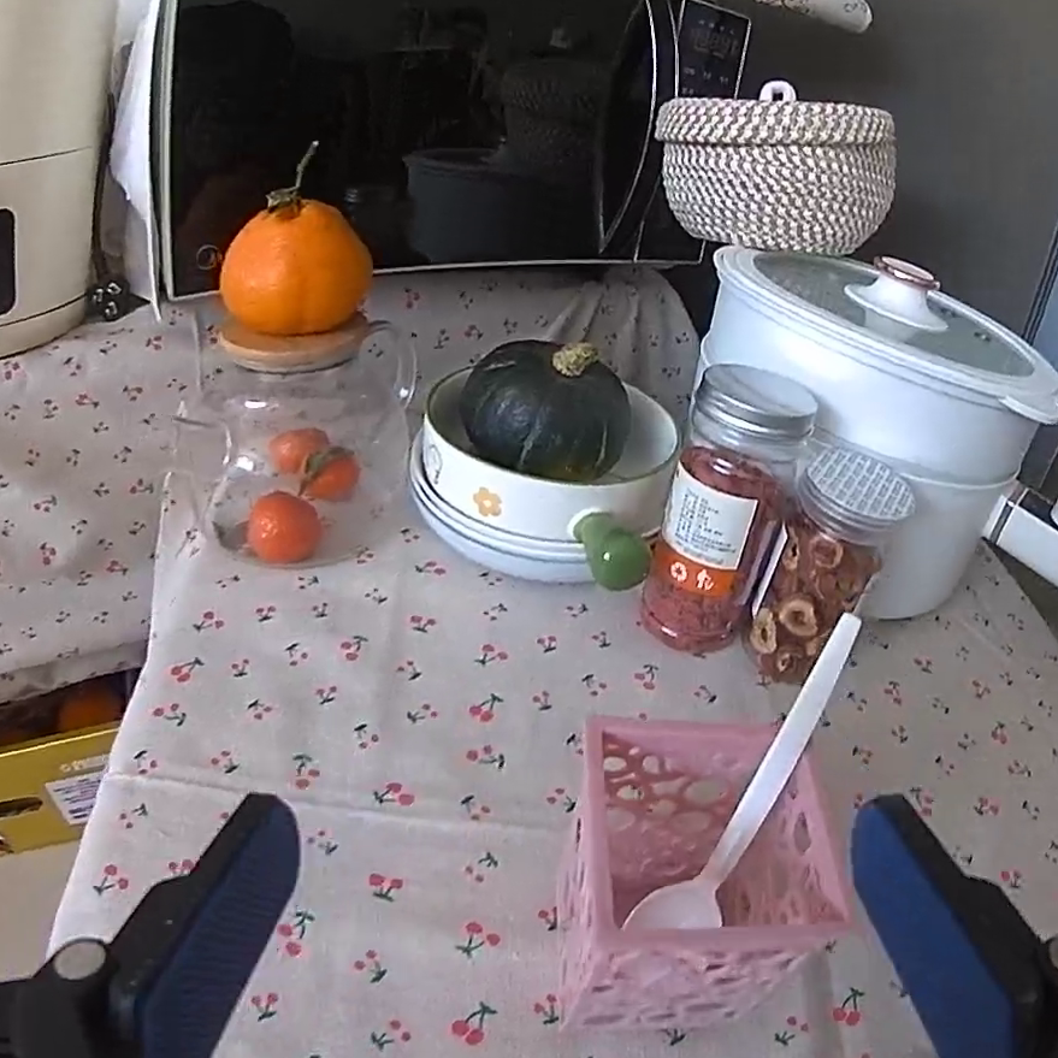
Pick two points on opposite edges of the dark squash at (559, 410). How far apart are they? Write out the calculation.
Physical span ≈ 9.7 cm
Opposite edges: (459, 405), (630, 415)
Span in the image = sqrt((630 - 459)^2 + (415 - 405)^2) = 171 px
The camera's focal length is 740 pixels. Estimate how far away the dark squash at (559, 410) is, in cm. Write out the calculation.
Depth = focal length * physical span / span in the image = 740 * 9.7 / 171 = 42.0 cm
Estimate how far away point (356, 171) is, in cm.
41.2
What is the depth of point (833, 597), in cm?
35.5
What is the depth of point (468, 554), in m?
0.408
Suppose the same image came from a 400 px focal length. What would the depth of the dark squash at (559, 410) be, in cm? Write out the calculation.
Depth = focal length * physical span / span in the image = 400 * 9.7 / 171 = 22.7 cm
